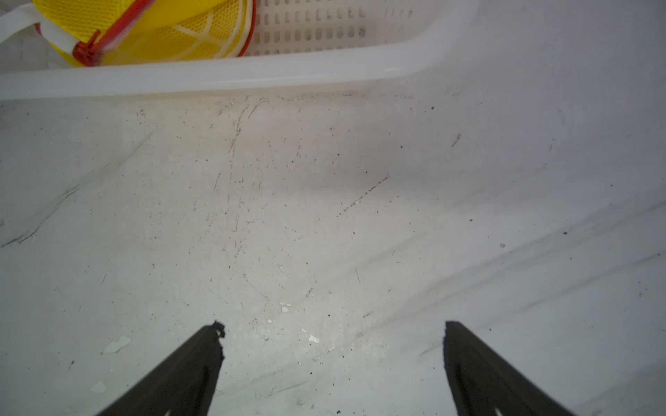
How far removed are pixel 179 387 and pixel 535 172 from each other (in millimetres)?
260

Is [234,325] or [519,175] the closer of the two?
[519,175]

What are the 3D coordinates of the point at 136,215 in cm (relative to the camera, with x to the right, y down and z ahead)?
(-19.6, 1.1, 23.7)

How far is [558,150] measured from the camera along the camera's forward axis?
0.628 ft

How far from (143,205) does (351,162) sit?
21.4 cm

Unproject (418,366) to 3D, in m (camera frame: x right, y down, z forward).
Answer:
(0.078, 0.132, 0.203)

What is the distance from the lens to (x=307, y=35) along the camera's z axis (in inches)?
8.45

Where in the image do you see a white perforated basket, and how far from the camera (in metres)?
(252, 71), 0.113 metres

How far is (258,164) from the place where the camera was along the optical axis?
222mm

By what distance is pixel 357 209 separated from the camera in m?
0.210

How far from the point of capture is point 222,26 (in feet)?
0.684

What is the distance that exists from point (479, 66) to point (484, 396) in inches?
8.74

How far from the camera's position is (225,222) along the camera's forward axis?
0.740 ft

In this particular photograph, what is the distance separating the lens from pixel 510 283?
195 mm

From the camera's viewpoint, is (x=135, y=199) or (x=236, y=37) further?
(x=135, y=199)

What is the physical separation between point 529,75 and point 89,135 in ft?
1.388

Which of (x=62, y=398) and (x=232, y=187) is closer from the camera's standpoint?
(x=232, y=187)

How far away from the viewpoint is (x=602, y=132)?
0.616 ft
